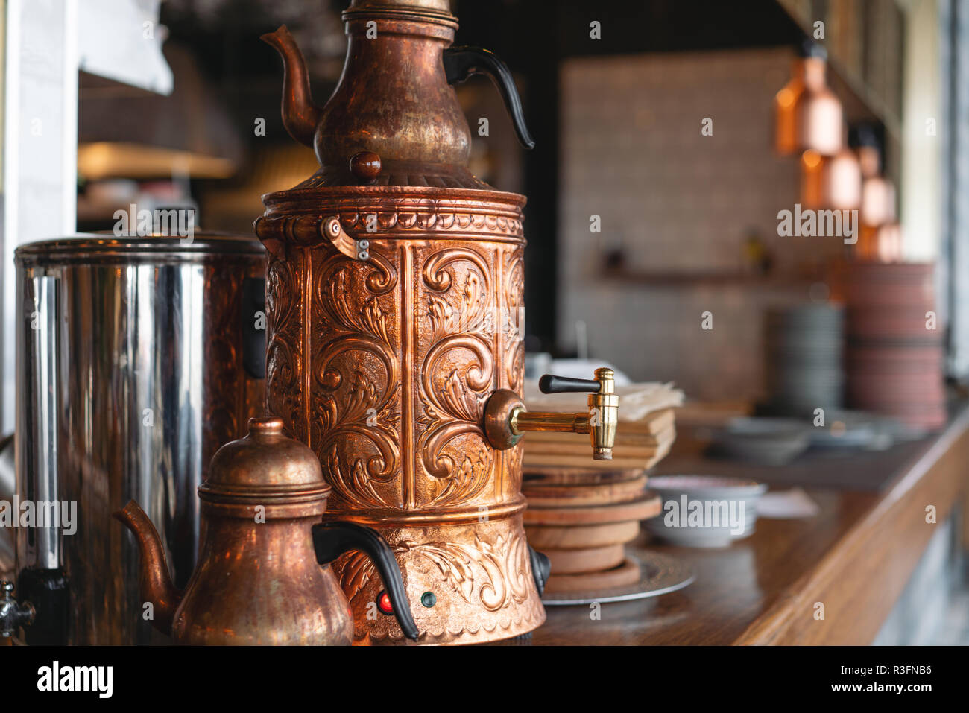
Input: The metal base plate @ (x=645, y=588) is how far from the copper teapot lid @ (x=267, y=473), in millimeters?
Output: 662
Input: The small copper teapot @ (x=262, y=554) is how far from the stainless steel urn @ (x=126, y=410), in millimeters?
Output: 317
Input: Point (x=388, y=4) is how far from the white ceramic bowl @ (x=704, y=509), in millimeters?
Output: 929
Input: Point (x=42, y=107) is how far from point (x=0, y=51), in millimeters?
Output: 110
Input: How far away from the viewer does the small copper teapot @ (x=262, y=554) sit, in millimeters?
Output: 1365
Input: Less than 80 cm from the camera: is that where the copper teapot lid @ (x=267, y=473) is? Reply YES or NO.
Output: NO
